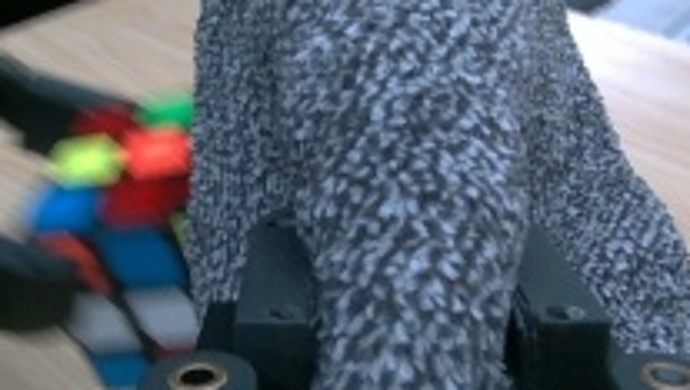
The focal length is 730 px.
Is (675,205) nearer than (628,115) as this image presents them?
Yes

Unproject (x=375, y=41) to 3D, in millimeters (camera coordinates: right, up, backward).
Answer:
(4, 18, -88)

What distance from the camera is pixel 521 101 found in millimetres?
91

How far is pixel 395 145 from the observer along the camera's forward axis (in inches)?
3.13

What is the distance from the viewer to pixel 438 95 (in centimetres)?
8.3

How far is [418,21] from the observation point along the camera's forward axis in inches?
3.49

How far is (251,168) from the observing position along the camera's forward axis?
0.326 ft

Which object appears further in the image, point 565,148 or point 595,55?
point 595,55

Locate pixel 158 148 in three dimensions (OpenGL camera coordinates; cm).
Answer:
(-4.5, 1.1, -17.3)

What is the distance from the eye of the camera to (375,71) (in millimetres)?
85

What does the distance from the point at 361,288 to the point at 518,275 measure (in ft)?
0.066

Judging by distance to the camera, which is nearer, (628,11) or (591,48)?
(591,48)

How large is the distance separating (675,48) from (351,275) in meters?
0.458

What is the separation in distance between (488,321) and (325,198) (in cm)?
2.2

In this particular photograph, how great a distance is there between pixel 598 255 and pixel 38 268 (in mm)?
111

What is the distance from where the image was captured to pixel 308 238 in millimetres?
81

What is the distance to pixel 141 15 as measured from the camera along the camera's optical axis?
1.737ft

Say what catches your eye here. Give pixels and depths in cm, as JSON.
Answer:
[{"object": "cloth", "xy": [411, 155], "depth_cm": 7.9}]
